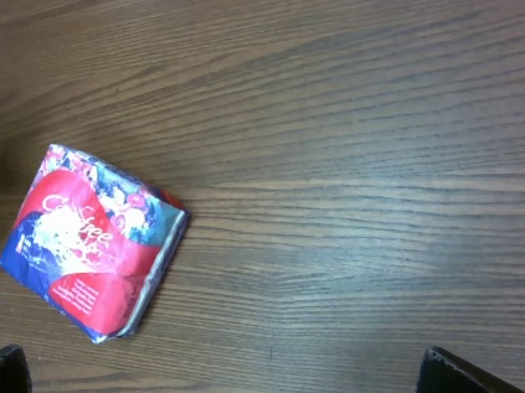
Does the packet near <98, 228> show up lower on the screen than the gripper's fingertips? no
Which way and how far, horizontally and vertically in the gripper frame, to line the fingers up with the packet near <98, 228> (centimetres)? left 9.5; down 6.2
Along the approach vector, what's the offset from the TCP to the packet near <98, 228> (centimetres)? 20.5
